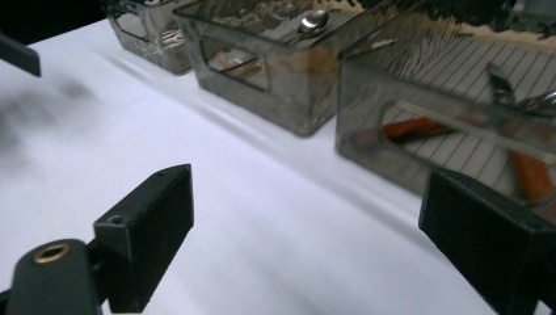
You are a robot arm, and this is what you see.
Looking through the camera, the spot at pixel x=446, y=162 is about 8 inches away.
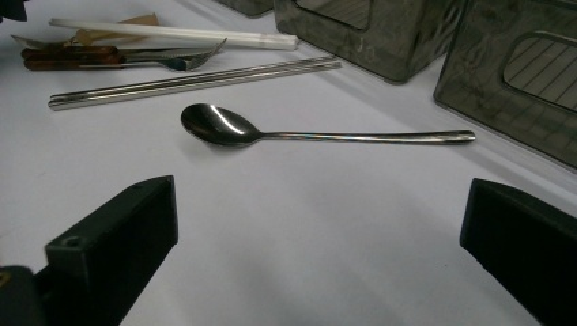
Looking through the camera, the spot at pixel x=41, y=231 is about 7 inches away.
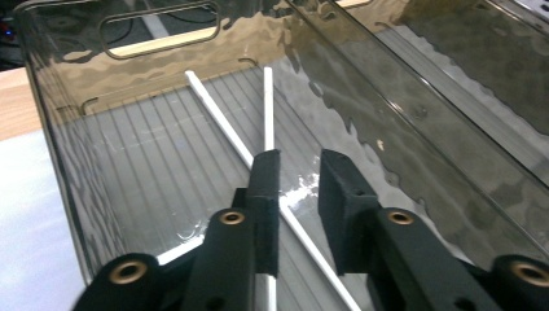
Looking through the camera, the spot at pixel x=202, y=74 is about 9 inches away.
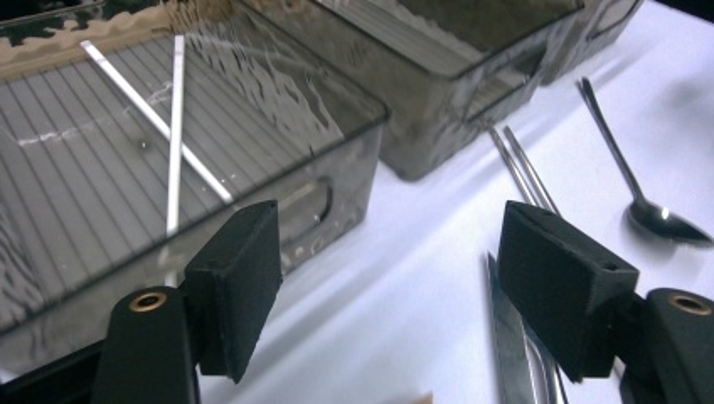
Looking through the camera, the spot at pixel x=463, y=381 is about 6 inches away.
